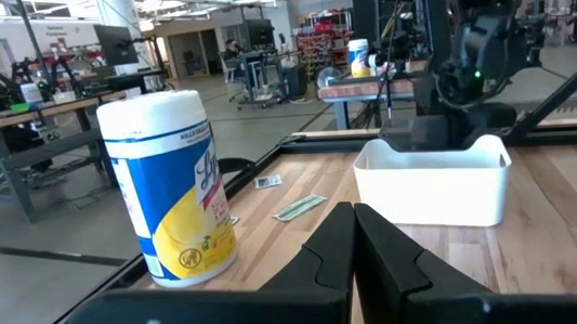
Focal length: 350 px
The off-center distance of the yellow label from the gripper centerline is 0.155 metres left.
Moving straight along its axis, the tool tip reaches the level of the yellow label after 0.232 metres.
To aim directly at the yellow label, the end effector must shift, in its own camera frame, down.
